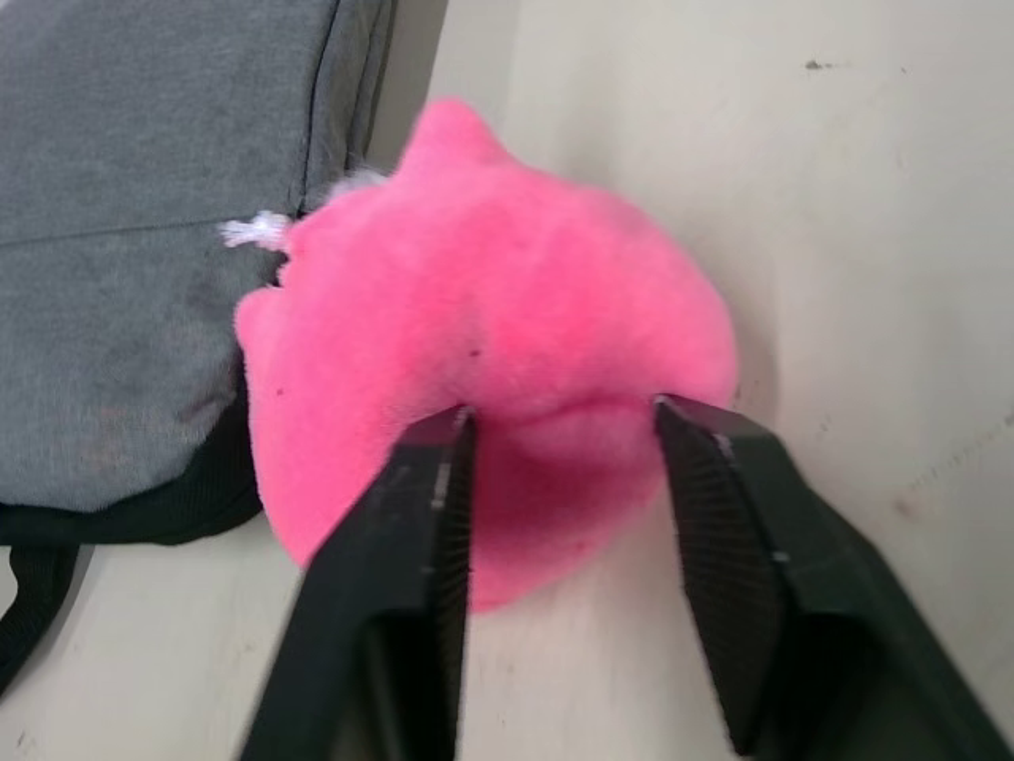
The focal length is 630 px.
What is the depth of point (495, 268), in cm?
9.4
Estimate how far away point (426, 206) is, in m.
0.101
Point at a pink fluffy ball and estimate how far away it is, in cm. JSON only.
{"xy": [490, 371], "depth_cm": 9.5}
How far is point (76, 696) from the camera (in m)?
0.186
